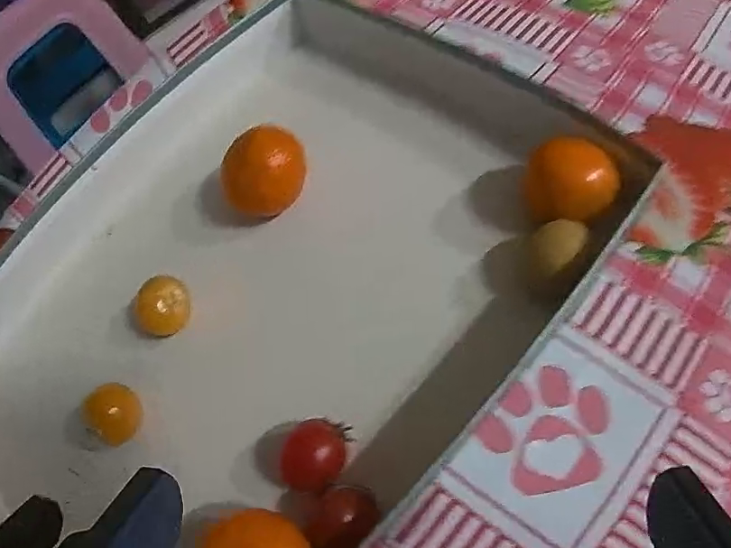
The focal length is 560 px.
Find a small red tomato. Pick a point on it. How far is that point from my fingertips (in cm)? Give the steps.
Where the fingertips would meet: pixel (416, 468), depth ≈ 12.9 cm
Small red tomato: pixel (313, 454), depth ≈ 16.9 cm
Forward = object depth - fingertip depth = 16.9 - 12.9 = 4.0 cm
Right of the fingertips ≈ -3.2 cm
Down from the fingertips ≈ 0.7 cm
Total distance = √(forward² + right² + down²) = √(4.0² + (-3.2)² + 0.7²) = 5.2 cm
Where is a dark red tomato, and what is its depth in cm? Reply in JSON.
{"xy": [343, 519], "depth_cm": 16.0}
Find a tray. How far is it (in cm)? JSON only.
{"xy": [378, 307], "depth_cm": 20.9}
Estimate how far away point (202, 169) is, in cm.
25.1
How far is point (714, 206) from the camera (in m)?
0.208
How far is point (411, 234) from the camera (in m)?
0.219
